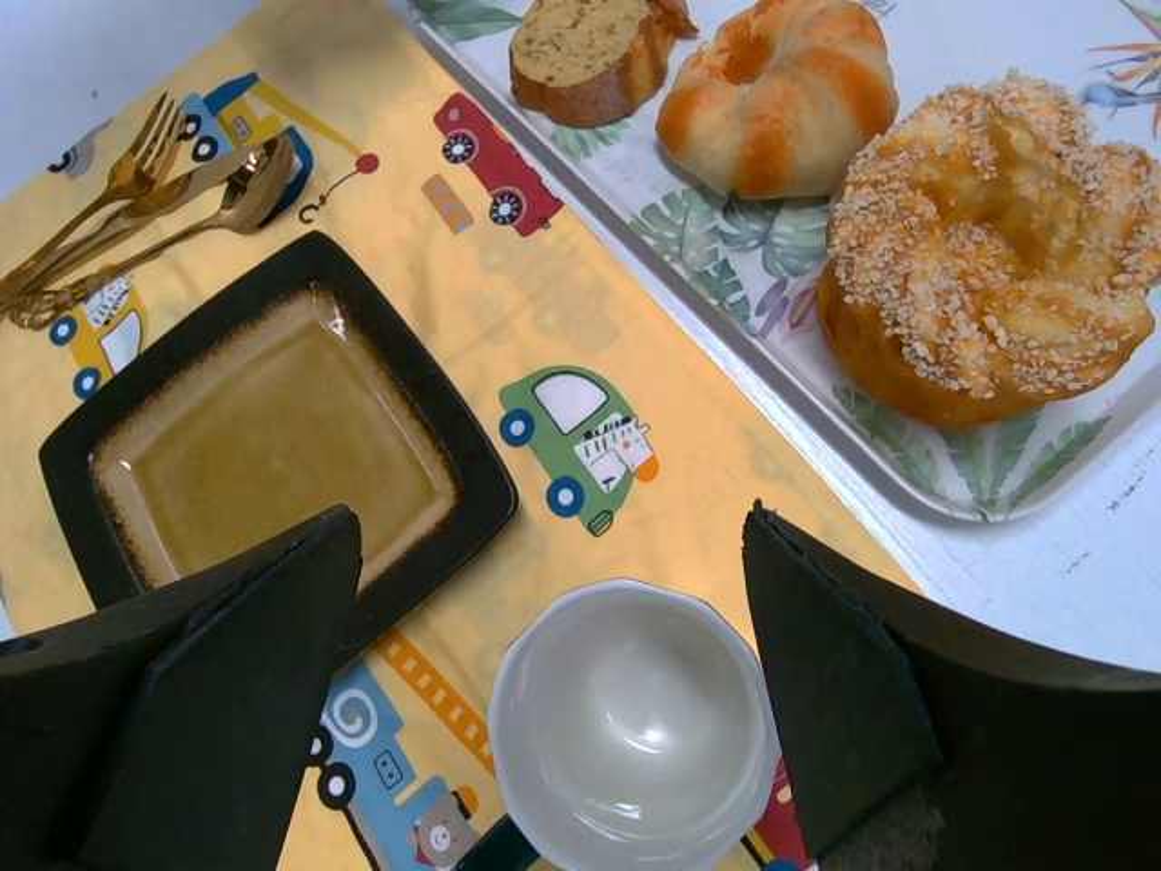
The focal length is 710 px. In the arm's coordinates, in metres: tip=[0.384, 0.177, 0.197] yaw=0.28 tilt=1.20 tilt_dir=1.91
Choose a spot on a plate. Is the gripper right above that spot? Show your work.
Plate: pixel (292, 400)
Where the gripper would land: (626, 601)
Error right in the picture ≈ -0.172 m
Error up in the picture ≈ 0.101 m
Picture right, in the arm's axes = (cos(yaw), sin(yaw)) = (cos(0.28), sin(0.28)) = (0.961, 0.276)
Picture up, in the arm's axes = (-sin(yaw), cos(yaw)) = (-0.276, 0.961)
Move = error right × picture right + error up × picture up = -0.172 × (0.961, 0.276) + 0.101 × (-0.276, 0.961) = (-0.193, 0.050) m
Goal = tip + move = (0.384, 0.177) + (-0.193, 0.050) = (0.191, 0.227) m
Distance to move = √((-0.193)² + 0.050²) = 0.199 m
Lined up (within 0.02 m)? 0.199 ≥ 0.02, so no
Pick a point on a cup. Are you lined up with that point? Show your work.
Cup: pixel (630, 721)
Where the gripper would land: (626, 601)
Error right in the picture ≈ 0.001 m
Error up in the picture ≈ -0.050 m
Picture right, in the arm's axes = (cos(yaw), sin(yaw)) = (cos(0.28), sin(0.28)) = (0.961, 0.276)
Picture up, in the arm's axes = (-sin(yaw), cos(yaw)) = (-0.276, 0.961)
Move = error right × picture right + error up × picture up = 0.001 × (0.961, 0.276) + (-0.050) × (-0.276, 0.961) = (0.015, -0.048) m
Goal = tip + move = (0.384, 0.177) + (0.015, -0.048) = (0.399, 0.129) m
Distance to move = √(0.015² + (-0.048)²) = 0.050 m
Lined up (within 0.02 m)? 0.050 ≥ 0.02, so no
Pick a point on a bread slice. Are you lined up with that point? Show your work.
Bread slice: pixel (586, 58)
Where the gripper would land: (626, 601)
Error right in the picture ≈ -0.016 m
Error up in the picture ≈ 0.271 m
Picture right, in the arm's axes = (cos(yaw), sin(yaw)) = (cos(0.28), sin(0.28)) = (0.961, 0.276)
Picture up, in the arm's axes = (-sin(yaw), cos(yaw)) = (-0.276, 0.961)
Move = error right × picture right + error up × picture up = -0.016 × (0.961, 0.276) + 0.271 × (-0.276, 0.961) = (-0.090, 0.256) m
Goal = tip + move = (0.384, 0.177) + (-0.090, 0.256) = (0.294, 0.433) m
Distance to move = √((-0.090)² + 0.256²) = 0.271 m
Lined up (within 0.02 m)? 0.271 ≥ 0.02, so no
